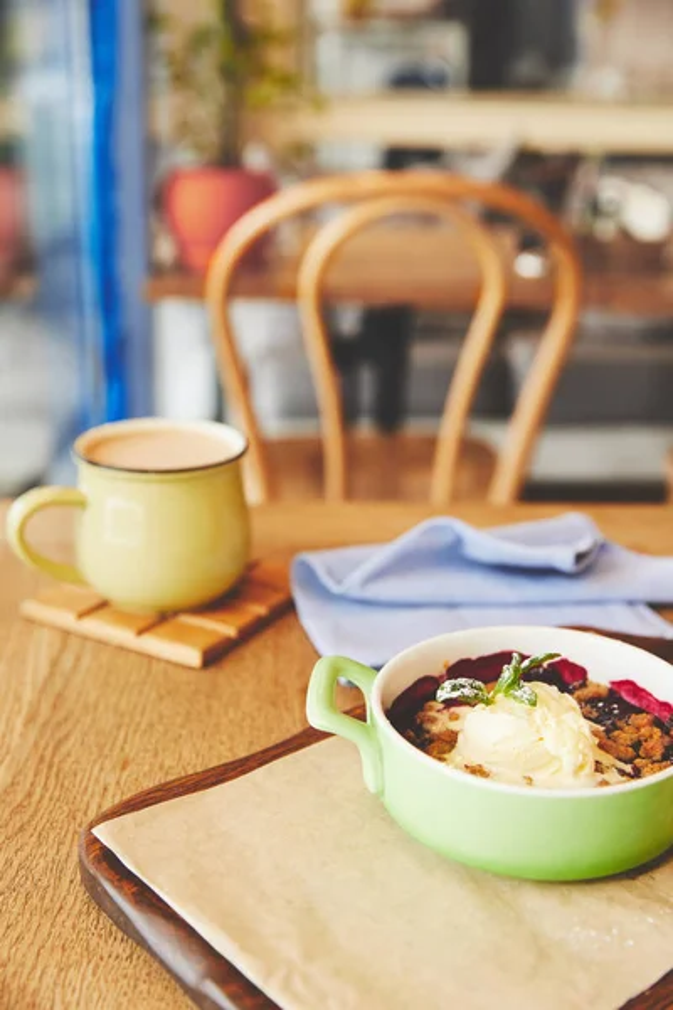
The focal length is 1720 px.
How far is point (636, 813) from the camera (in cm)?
66.9
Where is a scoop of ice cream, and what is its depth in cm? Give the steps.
Position in the image: (530, 741)
Edges: (460, 733), (606, 756)
Apparent span = sqrt((606 - 460)**2 + (756 - 733)**2) = 148 px
True span ~ 6.0 cm
Distance from the camera = focal length * true span / apparent span = 1720 * 6.0 / 148 = 69.7 cm
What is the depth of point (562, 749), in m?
0.687
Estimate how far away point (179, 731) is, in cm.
80.6
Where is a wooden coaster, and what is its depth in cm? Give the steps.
Position in the image: (169, 630)
Edges: (24, 616), (290, 603)
Apparent span = sqrt((290 - 24)**2 + (616 - 603)**2) = 266 px
True span ~ 14.0 cm
Distance from the camera = focal length * true span / apparent span = 1720 * 14.0 / 266 = 90.5 cm
